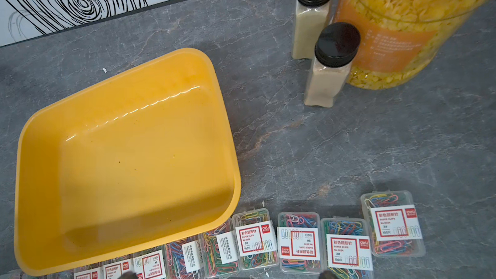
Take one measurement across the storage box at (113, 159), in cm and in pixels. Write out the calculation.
Actual size ≈ 25.4 cm
Edge pixels: (92, 85), (140, 250)
Size in the image = √((140 - 92)² + (250 - 85)²) = 172 px
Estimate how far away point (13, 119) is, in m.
0.471
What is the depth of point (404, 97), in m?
0.289
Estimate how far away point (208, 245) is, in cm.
28.8
